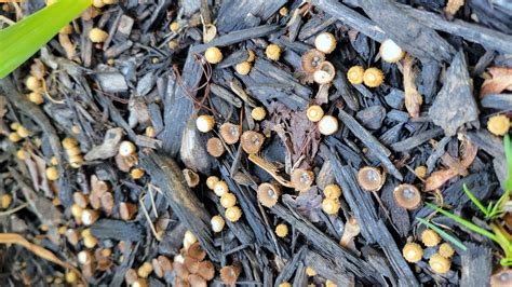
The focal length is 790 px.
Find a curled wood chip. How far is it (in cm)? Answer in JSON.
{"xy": [411, 87], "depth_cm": 20.3}
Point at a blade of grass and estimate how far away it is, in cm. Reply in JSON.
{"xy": [465, 222], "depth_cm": 19.8}
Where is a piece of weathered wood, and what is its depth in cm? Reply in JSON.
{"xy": [179, 197], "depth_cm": 23.3}
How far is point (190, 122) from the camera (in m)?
0.232
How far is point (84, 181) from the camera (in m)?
0.256
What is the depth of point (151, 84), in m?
0.238
